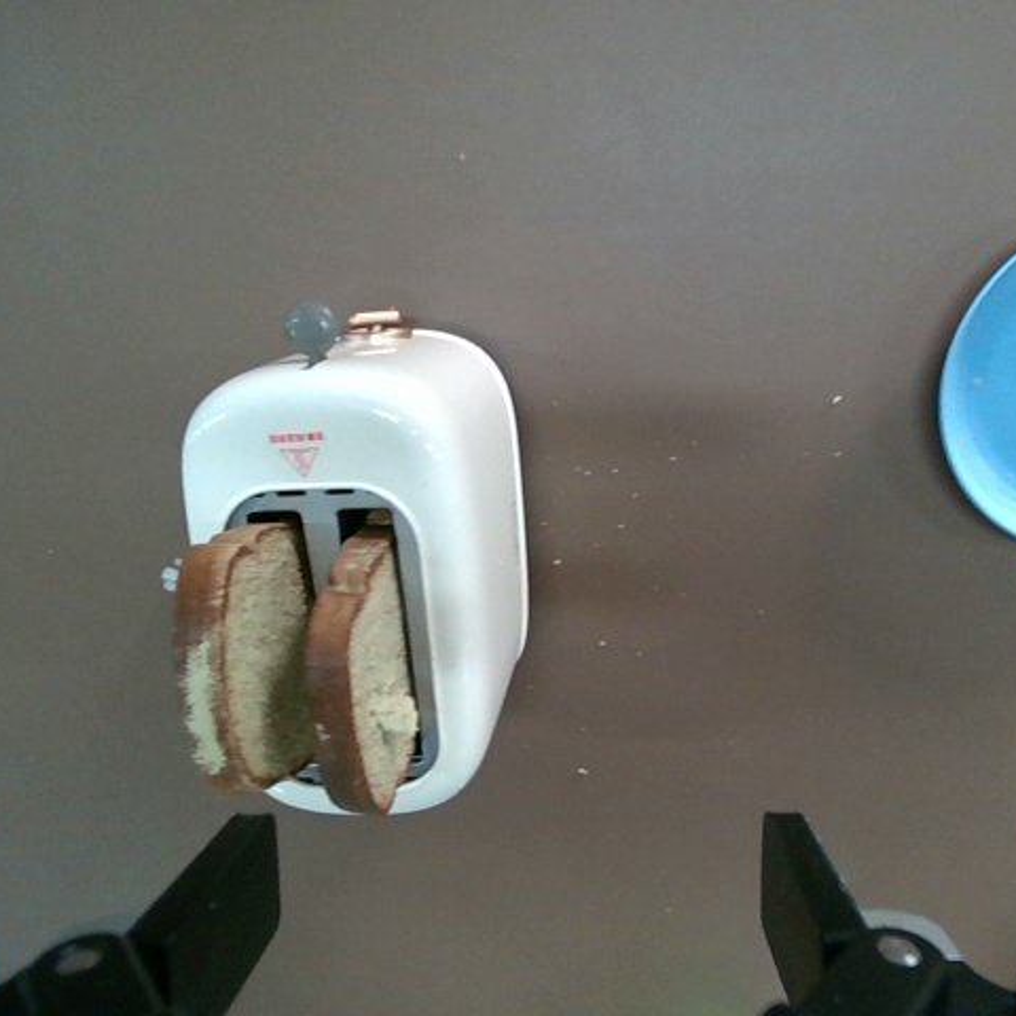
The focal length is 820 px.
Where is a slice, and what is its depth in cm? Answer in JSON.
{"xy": [240, 587], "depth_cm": 31.0}
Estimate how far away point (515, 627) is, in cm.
48.5
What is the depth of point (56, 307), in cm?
49.8
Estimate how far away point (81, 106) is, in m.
0.46
